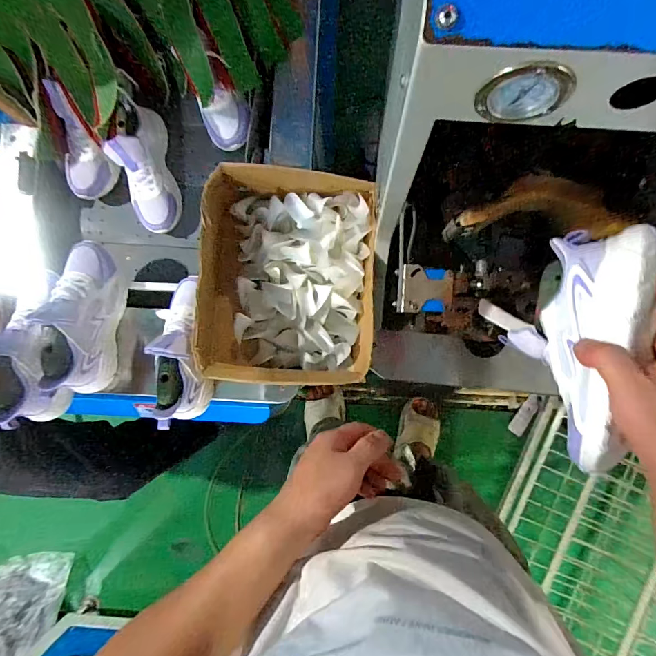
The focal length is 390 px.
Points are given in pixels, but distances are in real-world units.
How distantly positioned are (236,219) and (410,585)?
1.857 feet

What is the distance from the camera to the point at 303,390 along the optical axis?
136.8 centimetres

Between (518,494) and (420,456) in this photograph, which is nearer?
(518,494)

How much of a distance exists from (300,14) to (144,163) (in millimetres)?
387

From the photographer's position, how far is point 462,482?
1306 mm

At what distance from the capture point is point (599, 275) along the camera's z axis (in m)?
0.370

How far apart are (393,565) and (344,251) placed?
1.466 feet

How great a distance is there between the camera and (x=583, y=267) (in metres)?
0.384

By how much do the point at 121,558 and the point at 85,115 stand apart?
151.1 cm

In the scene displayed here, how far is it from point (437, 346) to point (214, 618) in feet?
3.052

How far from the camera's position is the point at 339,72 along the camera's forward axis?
30.91 inches

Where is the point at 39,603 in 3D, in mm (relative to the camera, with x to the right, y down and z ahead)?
(-1009, 963, 1362)

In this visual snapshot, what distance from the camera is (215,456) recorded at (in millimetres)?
1429

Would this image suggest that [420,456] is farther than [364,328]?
Yes

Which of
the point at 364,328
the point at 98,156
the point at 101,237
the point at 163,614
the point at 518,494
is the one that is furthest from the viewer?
the point at 518,494

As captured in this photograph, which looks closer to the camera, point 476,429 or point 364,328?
point 364,328

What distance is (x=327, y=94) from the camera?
31.48 inches

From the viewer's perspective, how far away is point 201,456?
1396 mm

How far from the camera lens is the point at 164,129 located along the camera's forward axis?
73.1cm

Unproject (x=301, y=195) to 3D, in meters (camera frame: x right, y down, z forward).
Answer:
(-0.043, -0.216, 0.635)

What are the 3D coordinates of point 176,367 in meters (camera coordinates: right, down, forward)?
(-0.234, 0.061, 0.600)

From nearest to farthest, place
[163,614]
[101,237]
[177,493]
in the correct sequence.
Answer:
[163,614] < [101,237] < [177,493]

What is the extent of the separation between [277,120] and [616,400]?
685mm
